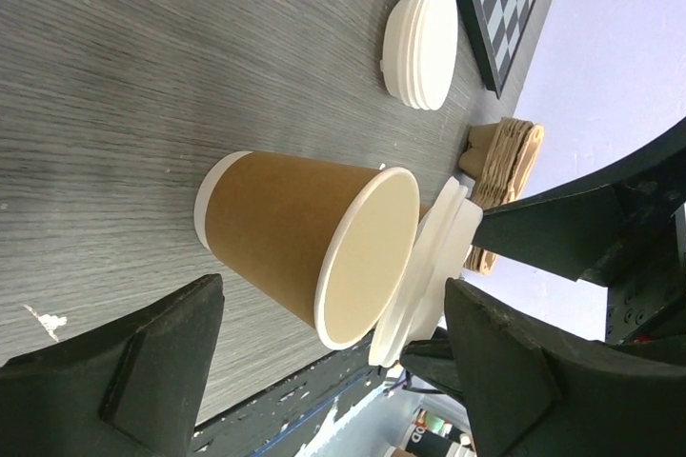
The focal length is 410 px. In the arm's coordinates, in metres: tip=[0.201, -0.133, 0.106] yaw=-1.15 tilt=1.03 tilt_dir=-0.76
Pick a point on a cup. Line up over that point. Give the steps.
Cup: pixel (307, 221)
Going straight down, the gripper lands at: (314, 273)
Gap right in the image ≈ 0.015 m
Gap up in the image ≈ 0.011 m
Image right, in the arm's axes = (cos(yaw), sin(yaw)) = (cos(-1.15), sin(-1.15)) = (0.408, -0.913)
Image up, in the arm's axes = (-sin(yaw), cos(yaw)) = (0.913, 0.408)
Move = gap right × image right + gap up × image up = 0.015 × (0.408, -0.913) + 0.011 × (0.913, 0.408) = (0.016, -0.009) m
Goal = tip + move = (0.201, -0.133) + (0.016, -0.009) = (0.217, -0.142) m
Distance to move = √(0.016² + (-0.009)²) = 0.018 m
Lined up to begin with (within 0.02 m)? 0.018 < 0.02, so yes
